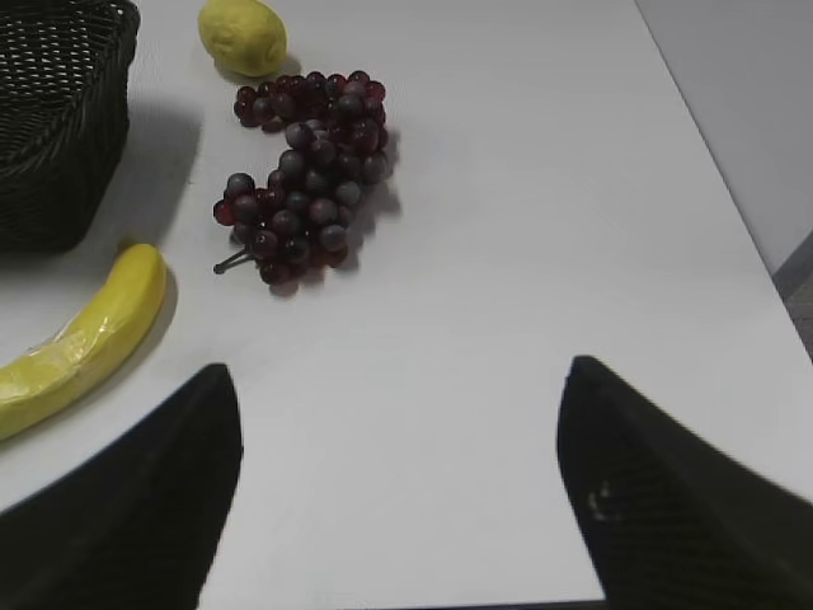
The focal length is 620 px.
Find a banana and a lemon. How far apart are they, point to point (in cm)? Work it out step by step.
Banana: at (83, 345), depth ~ 33.9 cm
Lemon: at (243, 36), depth ~ 47.1 cm
Offset across the image ~ 22.5 cm
Depth offset = 47.1 - 33.9 = 13.2 cm
Distance = sqrt(offset across the image**2 + depth offset**2) = sqrt(22.5**2 + 13.2**2) = 26.1 cm
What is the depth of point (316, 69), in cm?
52.5
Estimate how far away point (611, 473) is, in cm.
9.7
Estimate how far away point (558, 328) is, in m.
0.379
